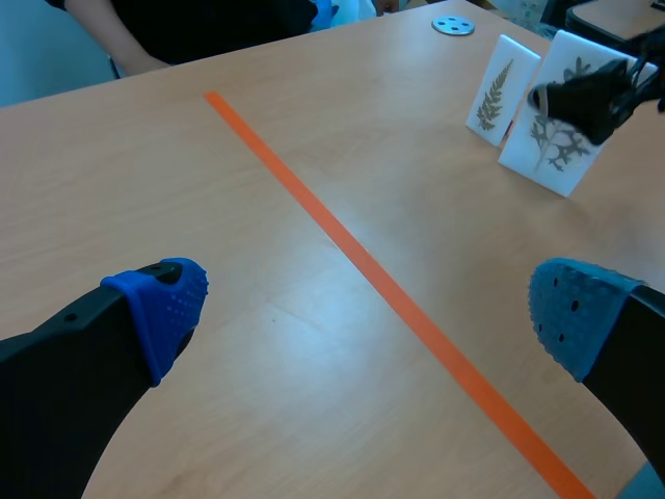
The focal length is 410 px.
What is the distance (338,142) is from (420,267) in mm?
201

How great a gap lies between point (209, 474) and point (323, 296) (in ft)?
0.519

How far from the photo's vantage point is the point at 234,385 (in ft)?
0.990

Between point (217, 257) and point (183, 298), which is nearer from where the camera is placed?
point (183, 298)

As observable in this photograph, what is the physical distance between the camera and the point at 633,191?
18.64 inches

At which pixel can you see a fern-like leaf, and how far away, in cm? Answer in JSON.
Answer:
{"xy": [498, 83], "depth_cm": 47.6}

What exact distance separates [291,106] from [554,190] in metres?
0.340

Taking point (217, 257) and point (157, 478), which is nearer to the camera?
point (157, 478)

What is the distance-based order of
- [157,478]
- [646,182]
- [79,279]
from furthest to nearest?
1. [646,182]
2. [79,279]
3. [157,478]

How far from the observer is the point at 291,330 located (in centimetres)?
33.3

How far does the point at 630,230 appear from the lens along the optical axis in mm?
433

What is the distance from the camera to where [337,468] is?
0.271 m

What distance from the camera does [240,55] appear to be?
0.618 m

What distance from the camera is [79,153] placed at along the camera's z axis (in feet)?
1.490

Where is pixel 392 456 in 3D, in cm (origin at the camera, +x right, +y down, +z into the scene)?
(3.8, 13.6, 27.7)

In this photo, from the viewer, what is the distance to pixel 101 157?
0.451 metres

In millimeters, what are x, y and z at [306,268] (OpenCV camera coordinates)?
(-28, 10, 373)

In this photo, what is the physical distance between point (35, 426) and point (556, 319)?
0.346 ft
